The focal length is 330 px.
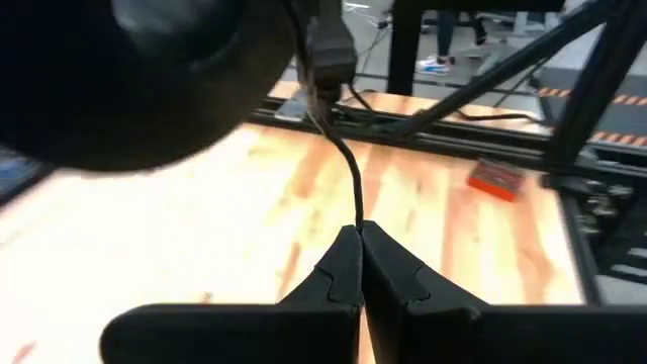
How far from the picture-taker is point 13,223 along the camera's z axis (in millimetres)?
427

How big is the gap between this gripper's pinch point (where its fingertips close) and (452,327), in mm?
66

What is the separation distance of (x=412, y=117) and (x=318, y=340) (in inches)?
19.81

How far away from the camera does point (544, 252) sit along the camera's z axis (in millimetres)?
376

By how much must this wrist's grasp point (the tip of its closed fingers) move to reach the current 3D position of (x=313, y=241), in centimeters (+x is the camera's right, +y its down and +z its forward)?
(-2.5, 4.9, 28.6)

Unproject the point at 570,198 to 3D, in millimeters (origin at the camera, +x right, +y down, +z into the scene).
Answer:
(332, 19, 440)

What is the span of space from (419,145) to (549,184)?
0.618ft

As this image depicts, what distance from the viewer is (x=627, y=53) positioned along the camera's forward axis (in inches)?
14.00

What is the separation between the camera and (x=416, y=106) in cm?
63.0

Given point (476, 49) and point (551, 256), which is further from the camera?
point (476, 49)

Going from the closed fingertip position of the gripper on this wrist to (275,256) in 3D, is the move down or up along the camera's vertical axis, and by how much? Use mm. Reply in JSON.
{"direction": "down", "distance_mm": 64}

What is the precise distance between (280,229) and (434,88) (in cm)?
203.3

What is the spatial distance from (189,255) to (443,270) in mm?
291

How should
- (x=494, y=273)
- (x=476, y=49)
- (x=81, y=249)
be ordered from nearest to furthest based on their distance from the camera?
1. (x=494, y=273)
2. (x=81, y=249)
3. (x=476, y=49)

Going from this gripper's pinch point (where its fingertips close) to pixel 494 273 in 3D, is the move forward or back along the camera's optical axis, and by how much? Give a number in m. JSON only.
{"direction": "forward", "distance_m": 0.247}

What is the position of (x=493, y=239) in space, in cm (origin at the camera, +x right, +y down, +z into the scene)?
(20.2, 6.5, 39.1)

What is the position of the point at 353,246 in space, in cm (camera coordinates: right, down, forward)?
(0.7, 1.6, 8.7)

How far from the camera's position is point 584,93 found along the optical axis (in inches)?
15.65

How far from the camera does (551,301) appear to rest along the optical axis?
330mm

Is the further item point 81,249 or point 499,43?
point 499,43

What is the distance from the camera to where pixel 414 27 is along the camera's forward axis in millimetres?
819

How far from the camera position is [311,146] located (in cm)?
54.2

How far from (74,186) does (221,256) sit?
0.282 m

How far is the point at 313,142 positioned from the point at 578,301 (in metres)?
0.404

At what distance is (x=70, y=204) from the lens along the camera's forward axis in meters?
0.451

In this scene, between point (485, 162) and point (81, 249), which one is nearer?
point (81, 249)

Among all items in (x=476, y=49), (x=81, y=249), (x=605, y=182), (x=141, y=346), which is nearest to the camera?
(x=141, y=346)
